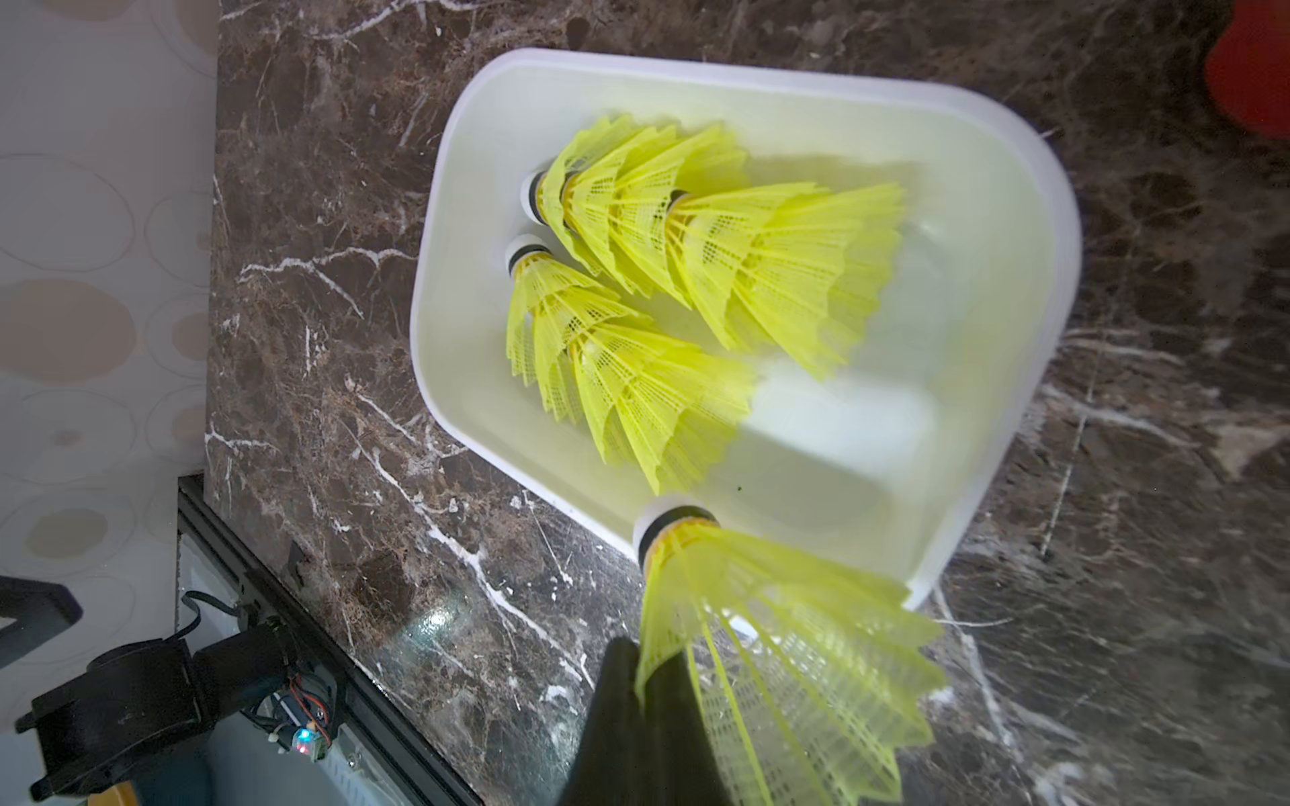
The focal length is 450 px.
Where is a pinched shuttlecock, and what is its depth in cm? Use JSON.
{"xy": [781, 253], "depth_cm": 15.2}
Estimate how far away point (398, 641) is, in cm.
37.4
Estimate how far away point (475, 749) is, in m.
0.334
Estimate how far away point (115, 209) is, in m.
0.485
